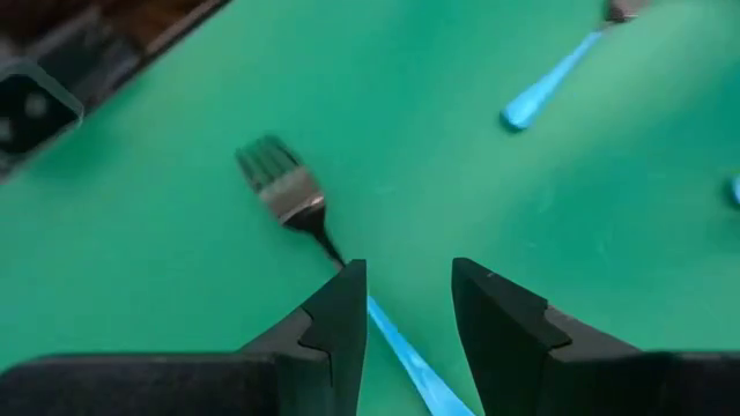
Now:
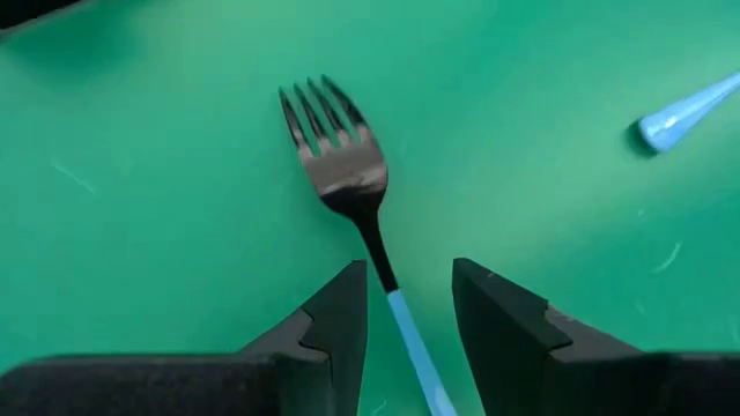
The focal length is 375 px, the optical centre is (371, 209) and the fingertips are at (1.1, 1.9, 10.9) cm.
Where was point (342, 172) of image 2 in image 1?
[295, 201]
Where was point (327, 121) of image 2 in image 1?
[276, 168]
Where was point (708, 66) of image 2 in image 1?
[548, 54]
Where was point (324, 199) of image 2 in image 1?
[287, 223]
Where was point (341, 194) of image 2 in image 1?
[297, 216]
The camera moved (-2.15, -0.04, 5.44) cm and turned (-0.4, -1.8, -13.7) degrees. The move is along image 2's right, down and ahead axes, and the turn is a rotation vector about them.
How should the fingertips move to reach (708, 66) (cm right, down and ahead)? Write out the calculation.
Match in image 1: (548, 54)
Lens distortion: small
Without the rotation = (548, 54) rotated by (0.4, 1.8, 13.7) degrees = (596, 97)
Shift in x = 596 − 708 = -112 px
Pixels from centre = 596 − 371 = 225 px
Depth = (focal length × move right − pixels from centre × move ahead) ÷ shift = (375 × (-2.15) − 225 × 5.44) ÷ (-112) = (-806.25 − 1224) ÷ (-112) = -2030.25 ÷ (-112) = 18.1 cm
Right of the camera ≈ 16.4 cm
Down from the camera ≈ -7.0 cm
Offset = (right, down, depth) − fingertips = (16.4, -7.0, 18.1) − (1.1, 1.9, 10.9) = (15.3, -8.9, 7.2) cm
Between the fingers? no
